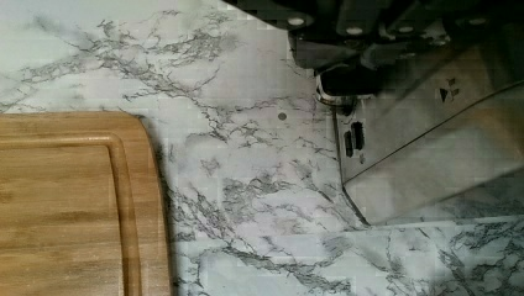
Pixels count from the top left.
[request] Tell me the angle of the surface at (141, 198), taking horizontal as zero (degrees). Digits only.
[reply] 1
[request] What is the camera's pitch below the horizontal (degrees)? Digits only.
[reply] 73
